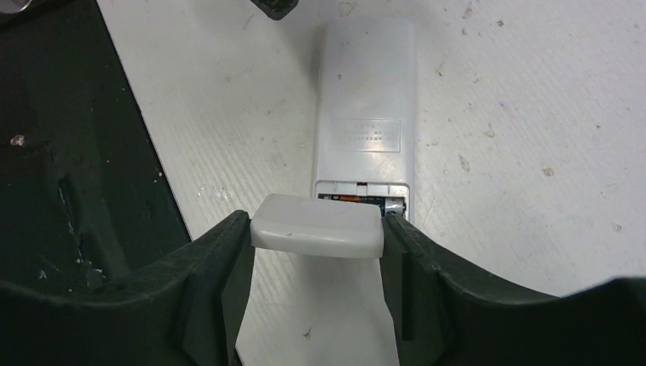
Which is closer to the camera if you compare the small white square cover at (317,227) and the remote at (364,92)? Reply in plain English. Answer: Looking at the small white square cover at (317,227) and the remote at (364,92), what sits nearer the lens is the small white square cover.
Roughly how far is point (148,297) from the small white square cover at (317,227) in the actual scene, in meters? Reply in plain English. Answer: From point (148,297) to the small white square cover at (317,227) it is 0.074 m.
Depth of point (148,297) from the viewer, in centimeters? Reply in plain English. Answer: From the lens, point (148,297) is about 6.6 cm away.
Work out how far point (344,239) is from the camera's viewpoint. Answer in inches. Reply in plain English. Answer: Point (344,239) sits 5.1 in from the camera.
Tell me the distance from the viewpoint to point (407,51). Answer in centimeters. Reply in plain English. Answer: From where the picture was taken, point (407,51) is about 20.3 cm away.
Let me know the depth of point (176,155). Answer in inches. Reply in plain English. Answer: The depth of point (176,155) is 8.8 in.
